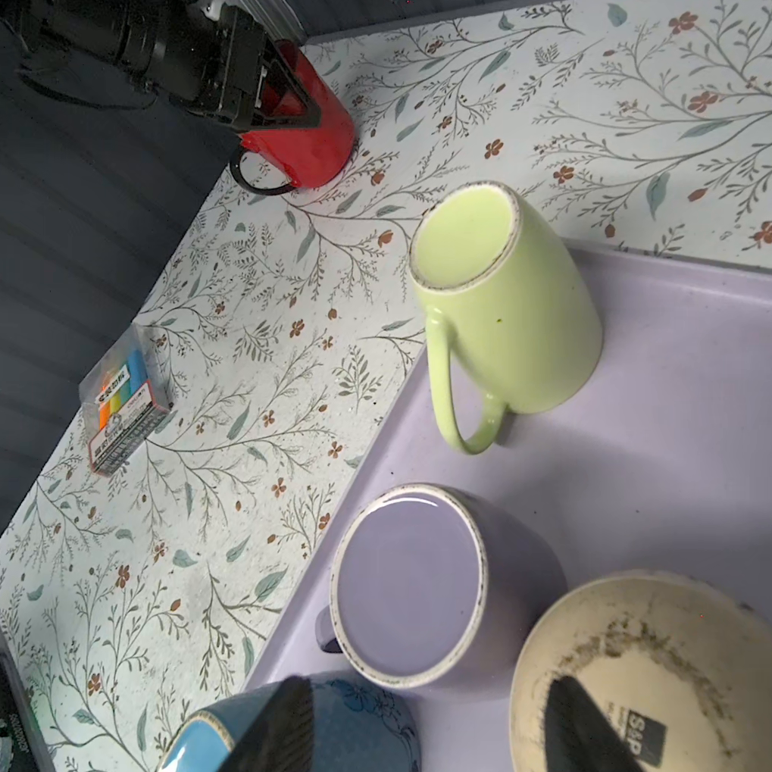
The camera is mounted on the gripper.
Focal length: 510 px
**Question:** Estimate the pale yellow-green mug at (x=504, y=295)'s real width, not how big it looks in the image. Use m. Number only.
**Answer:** 0.080

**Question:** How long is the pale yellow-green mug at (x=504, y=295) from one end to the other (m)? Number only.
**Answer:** 0.118

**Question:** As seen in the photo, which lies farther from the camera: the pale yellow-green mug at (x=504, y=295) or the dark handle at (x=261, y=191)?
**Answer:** dark handle

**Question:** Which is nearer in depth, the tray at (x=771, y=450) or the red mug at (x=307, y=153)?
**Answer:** tray

